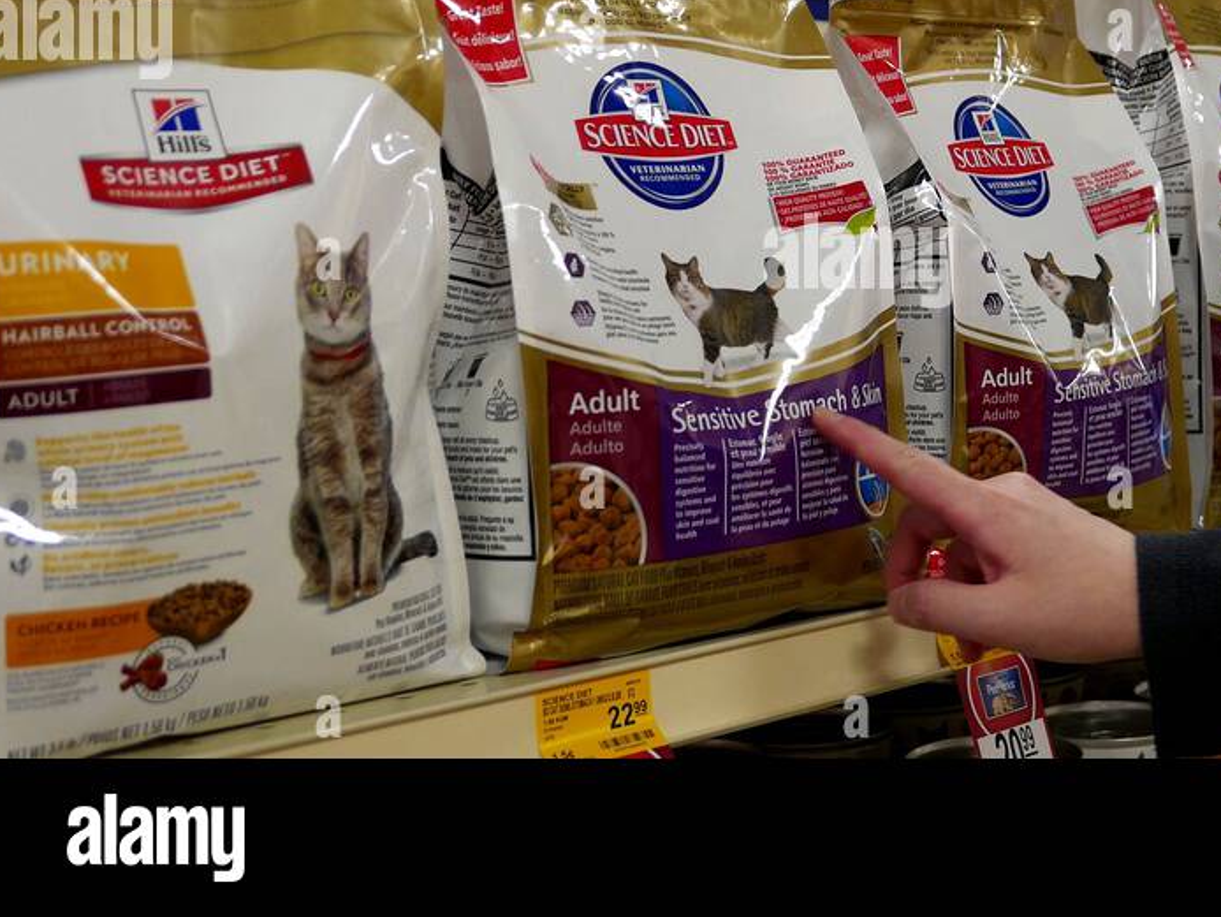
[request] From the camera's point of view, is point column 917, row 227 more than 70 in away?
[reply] No
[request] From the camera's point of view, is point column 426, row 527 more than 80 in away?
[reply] No
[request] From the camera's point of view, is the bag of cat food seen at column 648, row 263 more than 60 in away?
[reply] No
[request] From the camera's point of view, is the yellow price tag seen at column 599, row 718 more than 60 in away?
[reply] No
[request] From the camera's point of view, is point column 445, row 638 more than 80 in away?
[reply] No
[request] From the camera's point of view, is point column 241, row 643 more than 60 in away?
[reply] No
